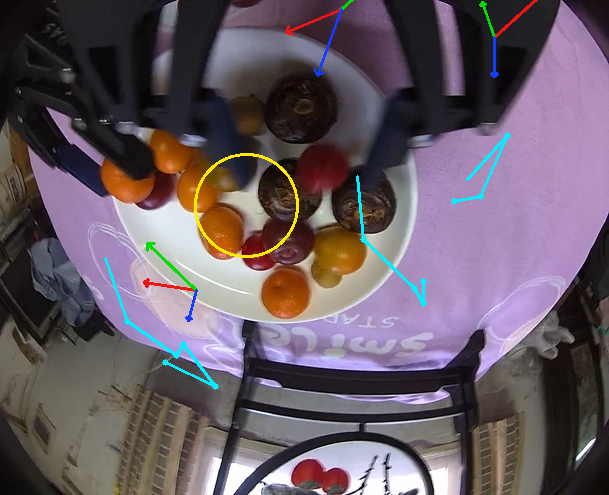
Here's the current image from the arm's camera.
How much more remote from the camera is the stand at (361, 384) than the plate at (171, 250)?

7.6 cm

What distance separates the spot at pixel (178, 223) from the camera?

20.4 cm

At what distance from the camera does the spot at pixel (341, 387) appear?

29.3 cm

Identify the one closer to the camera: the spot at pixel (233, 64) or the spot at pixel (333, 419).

the spot at pixel (233, 64)

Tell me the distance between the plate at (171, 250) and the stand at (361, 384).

30.9 cm

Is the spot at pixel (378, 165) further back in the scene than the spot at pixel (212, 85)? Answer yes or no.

no

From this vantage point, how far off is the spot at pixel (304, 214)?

14.5 cm

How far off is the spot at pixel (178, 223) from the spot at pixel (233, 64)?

15.4 cm

